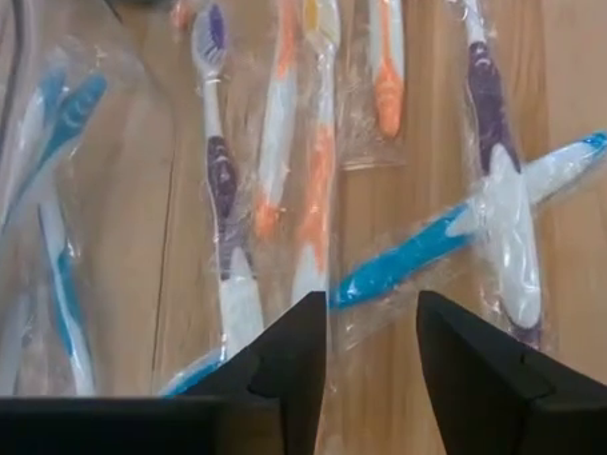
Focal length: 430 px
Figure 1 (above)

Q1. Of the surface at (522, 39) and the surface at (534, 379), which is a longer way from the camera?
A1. the surface at (522, 39)

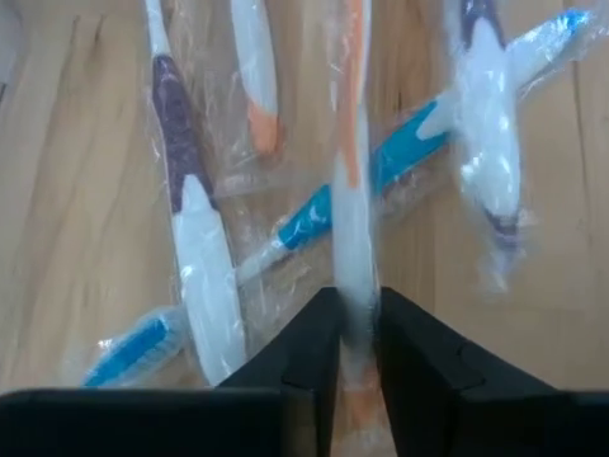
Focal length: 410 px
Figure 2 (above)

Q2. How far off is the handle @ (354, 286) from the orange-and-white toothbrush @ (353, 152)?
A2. 0.039 m

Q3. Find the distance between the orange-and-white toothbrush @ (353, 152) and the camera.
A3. 0.117 m

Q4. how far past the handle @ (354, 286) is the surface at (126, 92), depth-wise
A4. 0.040 m

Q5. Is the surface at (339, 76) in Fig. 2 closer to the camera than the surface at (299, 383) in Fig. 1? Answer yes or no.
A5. no

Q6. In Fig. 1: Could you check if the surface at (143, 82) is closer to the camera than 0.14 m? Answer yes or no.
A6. no

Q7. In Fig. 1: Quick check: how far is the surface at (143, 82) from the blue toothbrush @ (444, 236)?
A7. 0.146 m

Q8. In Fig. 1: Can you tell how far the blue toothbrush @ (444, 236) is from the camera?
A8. 0.148 m

